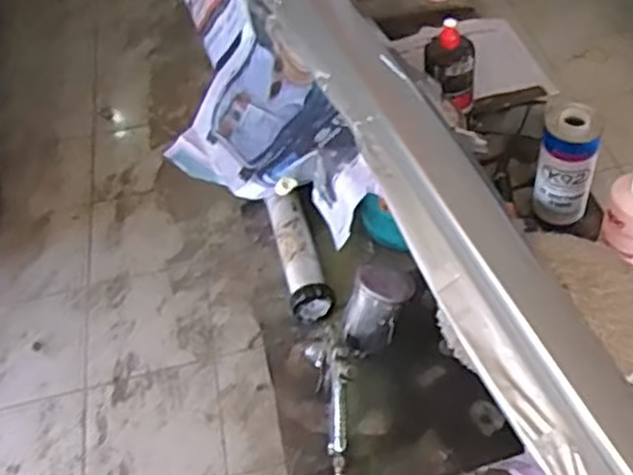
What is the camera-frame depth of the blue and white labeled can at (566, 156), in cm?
108.1
